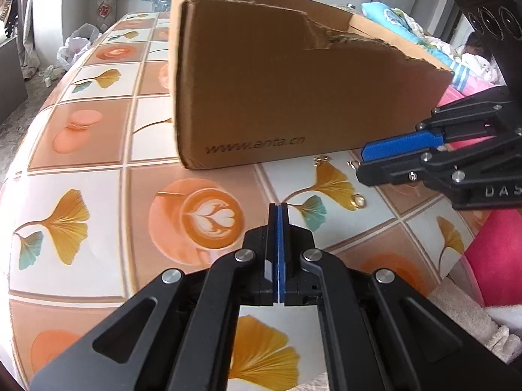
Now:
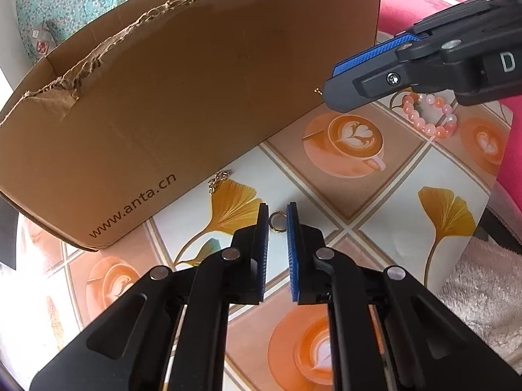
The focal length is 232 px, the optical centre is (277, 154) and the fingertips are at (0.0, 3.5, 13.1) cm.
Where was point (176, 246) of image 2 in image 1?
[284, 191]
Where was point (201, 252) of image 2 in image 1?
[307, 202]
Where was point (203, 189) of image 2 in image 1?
[307, 161]
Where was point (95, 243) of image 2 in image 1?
[198, 159]
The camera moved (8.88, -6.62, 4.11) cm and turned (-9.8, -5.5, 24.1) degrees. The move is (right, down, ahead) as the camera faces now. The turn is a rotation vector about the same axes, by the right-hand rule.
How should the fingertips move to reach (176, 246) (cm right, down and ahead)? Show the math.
Match in image 1: (284, 191)
Lens distortion: too large to triangulate
Estimated depth ≈ 12.7 cm
Right of the camera ≈ -6.3 cm
Down from the camera ≈ 5.8 cm
From the fingertips = (right, down, depth) − fingertips = (-6.3, 5.8, 12.7) − (0.0, 3.5, 13.1) = (-6.3, 2.3, -0.4) cm
If I closed now, would that point be between the fingertips? no
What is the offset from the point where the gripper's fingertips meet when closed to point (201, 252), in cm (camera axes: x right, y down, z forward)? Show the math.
Match in image 1: (307, 202)
Lens distortion: large, but it mostly cancels out here
With the camera's turn undone = (307, 202) rotated by (9.8, 5.5, -24.1) degrees = (338, 142)
Shift in x = 338 − 201 = 137 px
Pixels from centre = 338 − 277 = 61 px
Depth = (focal length × move right − pixels from centre × move ahead) / shift = (232 × 8.88 − 61 × 4.11) / 137 = (2060.16 − 250.71) / 137 = 1809.45 / 137 = 13.2 cm
Right of the camera ≈ -4.9 cm
Down from the camera ≈ 6.2 cm
From the fingertips = (right, down, depth) − fingertips = (-4.9, 6.2, 13.2) − (0.0, 3.5, 13.1) = (-4.9, 2.7, 0.1) cm
If I closed now, would that point be between the fingertips? no
